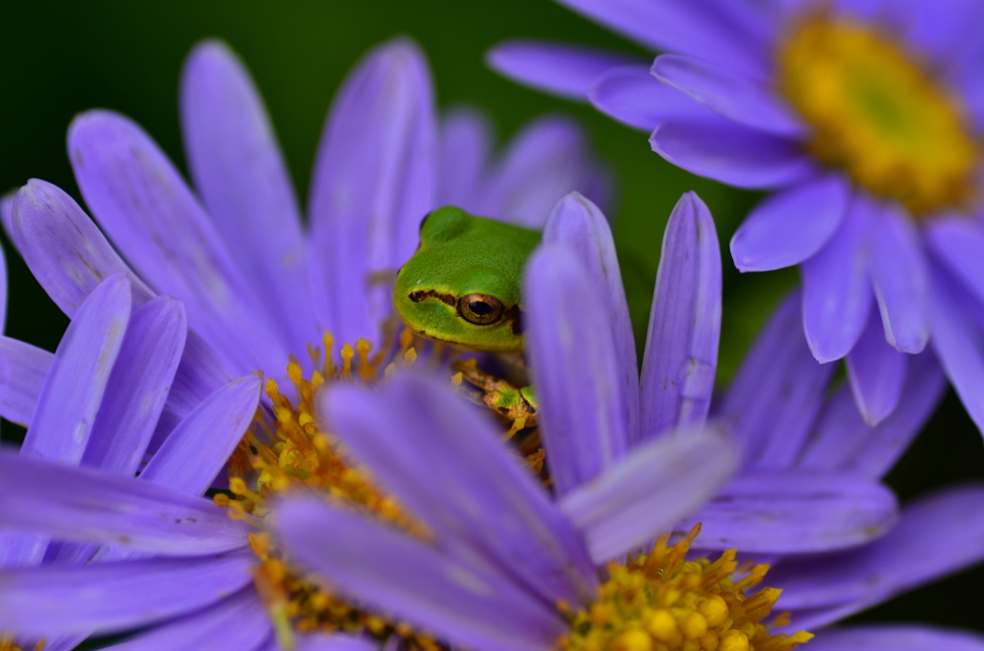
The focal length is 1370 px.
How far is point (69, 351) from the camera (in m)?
0.072
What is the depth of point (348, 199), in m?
0.092
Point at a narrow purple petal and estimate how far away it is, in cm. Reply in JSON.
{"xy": [245, 185], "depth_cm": 9.0}
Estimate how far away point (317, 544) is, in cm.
6.0
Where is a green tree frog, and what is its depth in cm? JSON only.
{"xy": [469, 294], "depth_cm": 7.8}
